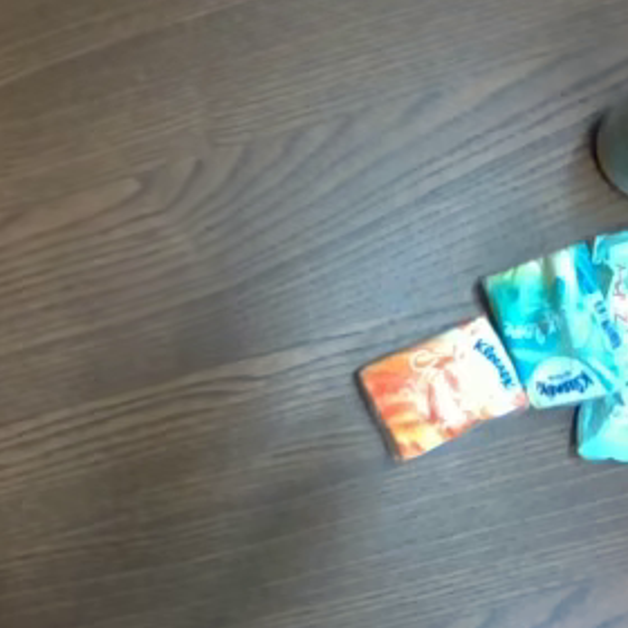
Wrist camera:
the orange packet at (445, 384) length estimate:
7.2 cm
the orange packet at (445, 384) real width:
4.8 cm
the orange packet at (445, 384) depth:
37.4 cm
